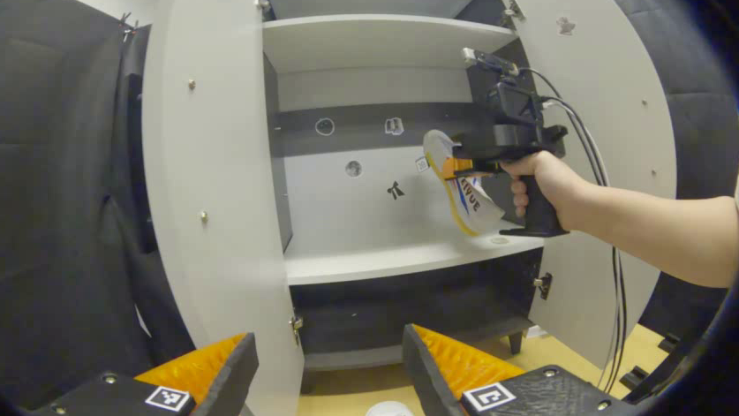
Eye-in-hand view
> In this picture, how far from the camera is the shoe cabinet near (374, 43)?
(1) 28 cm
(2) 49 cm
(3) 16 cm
2
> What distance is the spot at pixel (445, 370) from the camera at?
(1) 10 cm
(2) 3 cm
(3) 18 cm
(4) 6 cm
1
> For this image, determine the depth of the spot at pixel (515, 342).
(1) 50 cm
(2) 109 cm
1
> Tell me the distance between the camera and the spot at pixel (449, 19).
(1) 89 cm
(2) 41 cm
2
